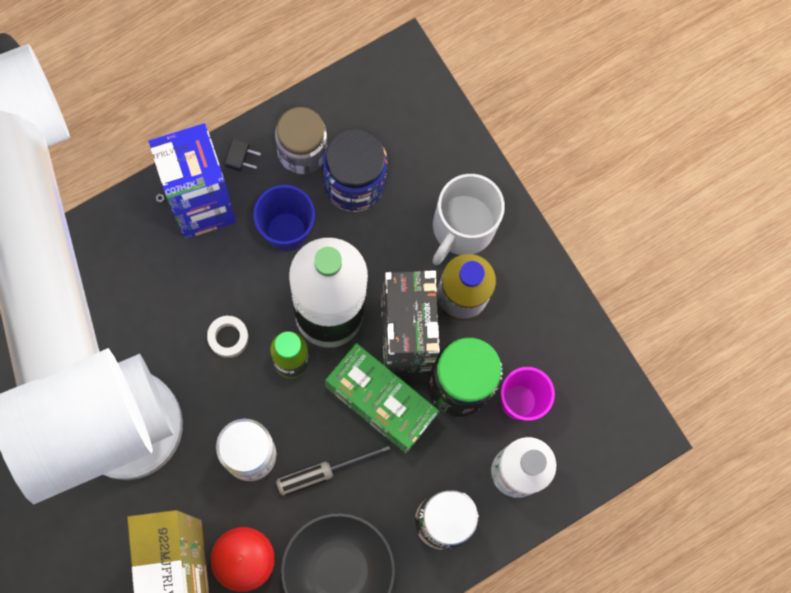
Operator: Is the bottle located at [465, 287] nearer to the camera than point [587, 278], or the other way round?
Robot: the bottle located at [465, 287]
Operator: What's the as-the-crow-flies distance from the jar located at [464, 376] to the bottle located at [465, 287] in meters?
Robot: ~0.12 meters
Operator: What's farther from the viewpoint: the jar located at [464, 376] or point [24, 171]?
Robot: the jar located at [464, 376]
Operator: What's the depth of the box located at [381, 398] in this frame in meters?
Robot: ~1.67 meters
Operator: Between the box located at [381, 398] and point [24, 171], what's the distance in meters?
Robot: ~0.55 meters
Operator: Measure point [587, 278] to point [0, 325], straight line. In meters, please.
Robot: ~1.29 meters
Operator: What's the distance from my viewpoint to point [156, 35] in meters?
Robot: ~2.73 meters
